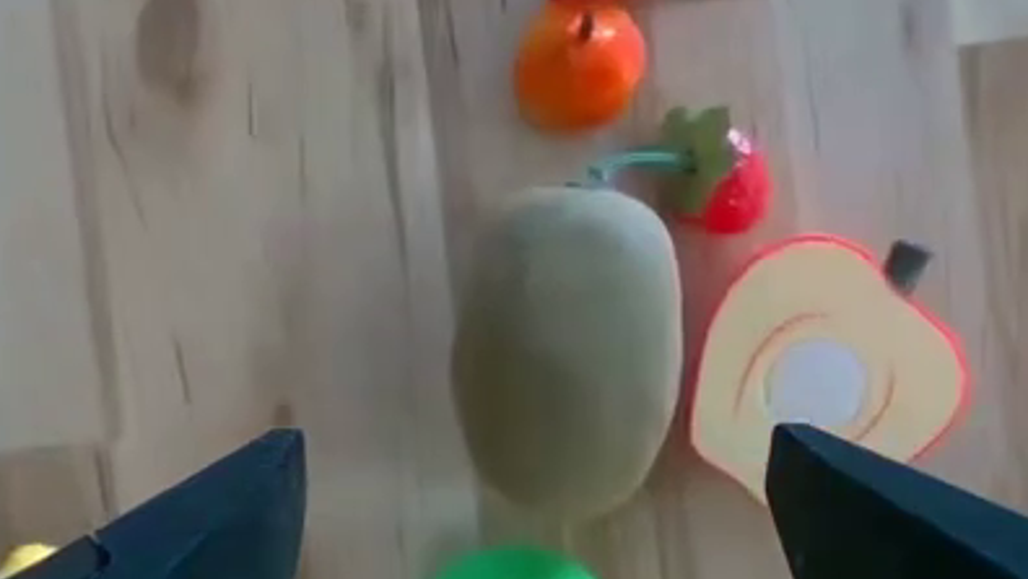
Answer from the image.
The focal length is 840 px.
- Checking: how far is the brown whole kiwi located at (567, 351) from the small orange fruit located at (580, 63)?
(A) 2.5 inches (B) 11.5 inches (C) 5.4 inches (D) 24.8 inches
- (A)
- Checking: how far is the halved apple located at (826, 385) from the strawberry located at (722, 175)?
(A) 2.0 inches (B) 4.2 inches (C) 8.7 inches
- (A)
- Determine whether the small orange fruit is wider than 2.7 inches.
(A) Yes (B) No
- (B)
- Tell me the distance from the camera to the brown whole kiwi.
(A) 10.2 inches (B) 6.6 inches (C) 4.3 inches
- (B)
- What depth does the camera see the halved apple at?
(A) 15.3 inches (B) 7.0 inches
- (B)
